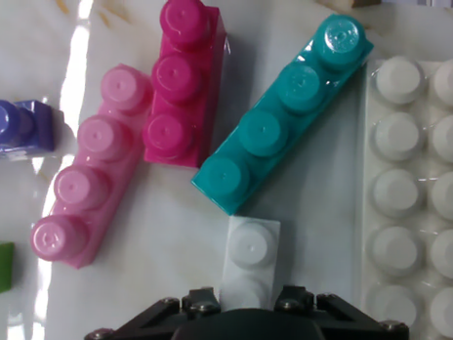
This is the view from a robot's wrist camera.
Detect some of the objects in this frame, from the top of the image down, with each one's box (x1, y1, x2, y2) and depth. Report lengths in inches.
- magenta toy brick: [143, 0, 226, 168], 9.3 in
- blue toy brick: [191, 15, 373, 215], 9.2 in
- magenta toy brick: [31, 64, 152, 269], 9.9 in

